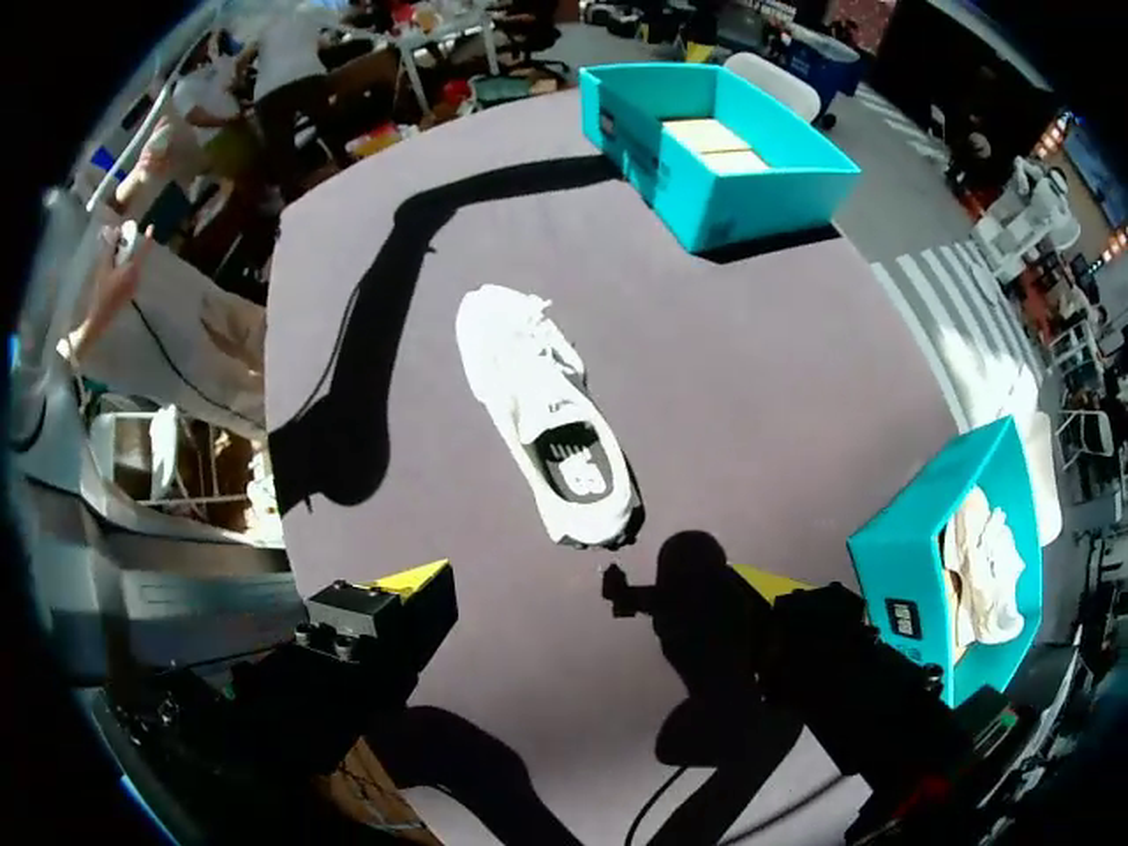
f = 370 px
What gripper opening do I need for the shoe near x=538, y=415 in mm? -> 78
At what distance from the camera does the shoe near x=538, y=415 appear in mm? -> 278
